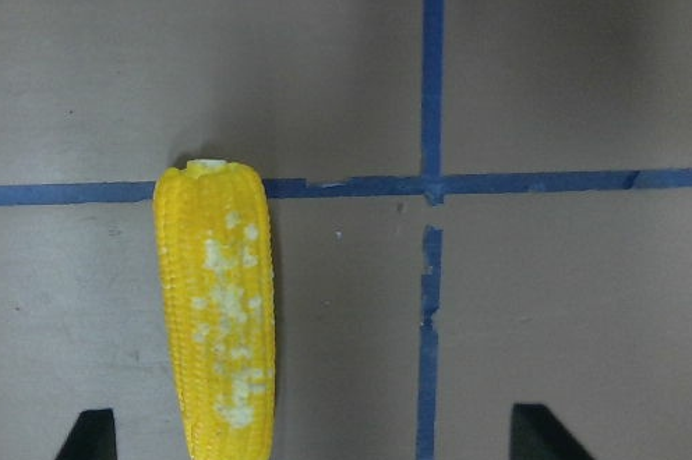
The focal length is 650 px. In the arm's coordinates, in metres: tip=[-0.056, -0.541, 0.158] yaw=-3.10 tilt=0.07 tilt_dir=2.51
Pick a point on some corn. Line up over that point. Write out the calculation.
Corn: pixel (212, 216)
Where the gripper would land: (271, 275)
Gap right in the picture ≈ -0.026 m
Gap up in the picture ≈ 0.030 m
Picture right, in the arm's axes = (cos(yaw), sin(yaw)) = (cos(-3.10), sin(-3.10)) = (-0.999, -0.042)
Picture up, in the arm's axes = (-sin(yaw), cos(yaw)) = (0.042, -0.999)
Move = gap right × picture right + gap up × picture up = -0.026 × (-0.999, -0.042) + 0.030 × (0.042, -0.999) = (0.027, -0.029) m
Target = tip + move = (-0.056, -0.541) + (0.027, -0.029) = (-0.029, -0.570) m
Length of the move = √(0.027² + (-0.029)²) = 0.040 m
Already lined up (within 0.02 m)? 0.040 ≥ 0.02, so no
